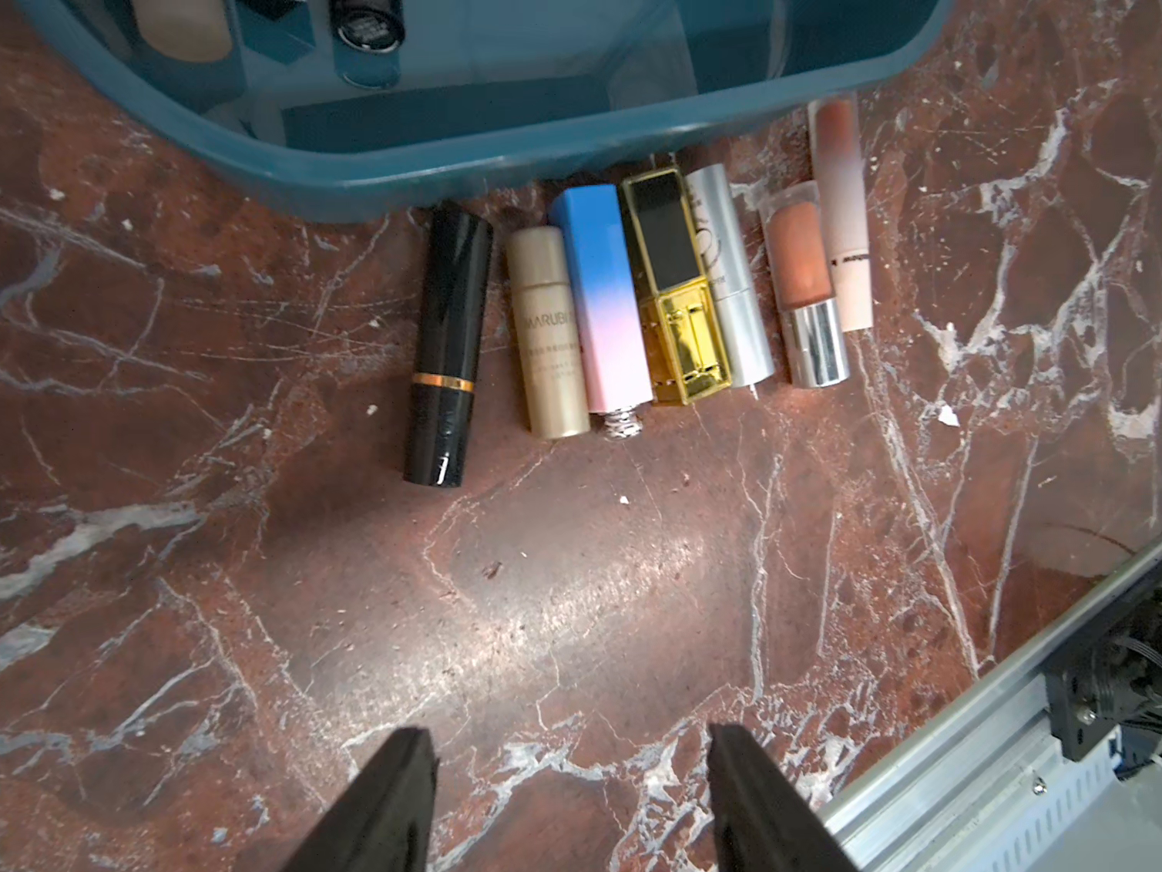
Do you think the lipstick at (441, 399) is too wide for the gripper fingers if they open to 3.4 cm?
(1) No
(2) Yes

1

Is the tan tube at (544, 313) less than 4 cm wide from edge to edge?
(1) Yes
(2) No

1

